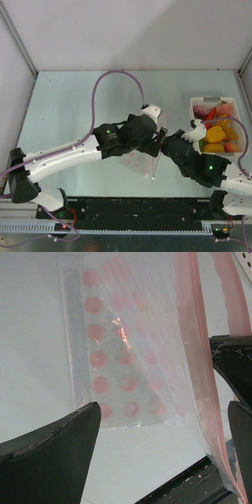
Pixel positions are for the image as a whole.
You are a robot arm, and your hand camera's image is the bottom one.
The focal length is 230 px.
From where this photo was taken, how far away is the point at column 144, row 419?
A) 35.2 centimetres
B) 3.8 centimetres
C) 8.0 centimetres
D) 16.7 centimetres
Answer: A
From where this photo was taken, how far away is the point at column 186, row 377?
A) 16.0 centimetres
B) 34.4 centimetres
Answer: B
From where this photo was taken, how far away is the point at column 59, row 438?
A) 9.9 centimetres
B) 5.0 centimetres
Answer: A
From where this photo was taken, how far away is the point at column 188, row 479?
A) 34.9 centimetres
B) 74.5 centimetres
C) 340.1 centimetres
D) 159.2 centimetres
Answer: A
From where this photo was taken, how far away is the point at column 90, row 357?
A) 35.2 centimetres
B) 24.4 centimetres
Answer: A
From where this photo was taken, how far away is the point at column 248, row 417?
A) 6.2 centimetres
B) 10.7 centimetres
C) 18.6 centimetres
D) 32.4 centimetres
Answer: B
